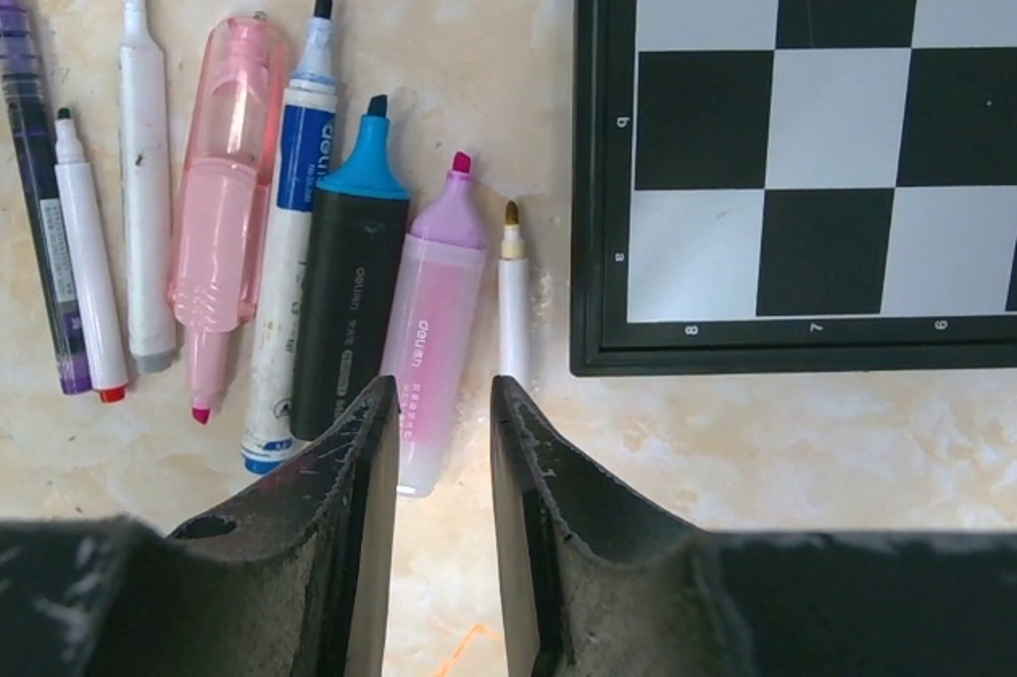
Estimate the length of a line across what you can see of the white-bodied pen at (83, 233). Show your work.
Actual span: about 8.6 cm
Edges: (62, 108), (113, 402)
Span in the image = sqrt((113 - 62)^2 + (402 - 108)^2) = 298 px
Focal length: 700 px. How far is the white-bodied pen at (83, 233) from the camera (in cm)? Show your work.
Distance = focal length * actual span / span in the image = 700 * 8.6 / 298 = 20.2 cm
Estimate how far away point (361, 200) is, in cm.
18.8
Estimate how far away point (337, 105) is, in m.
0.200
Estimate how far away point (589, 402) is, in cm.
22.0
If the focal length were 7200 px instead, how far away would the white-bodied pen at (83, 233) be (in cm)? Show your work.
Distance = focal length * actual span / span in the image = 7200 * 8.6 / 298 = 207.8 cm
